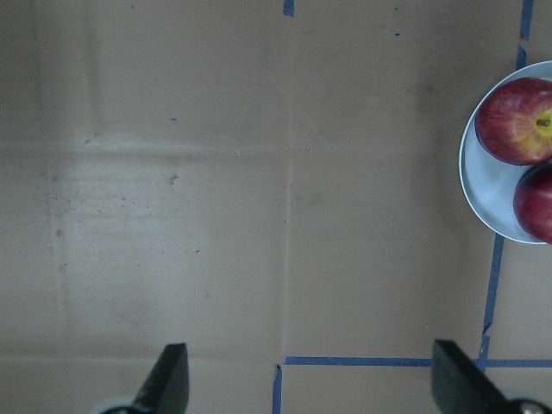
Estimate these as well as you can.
Which vertical line of a 3x3 composition grid lies closer to the plate located at column 489, row 180: right or left?
[A] right
[B] left

[A]

To push the apple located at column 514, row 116 away from the gripper, which side of it should your hand go on, right or left, as seen from the camera?
[A] left
[B] right

[A]

If the robot turns its camera a little to the right, does the apple move toward the middle of the view?
[A] yes
[B] no

[A]

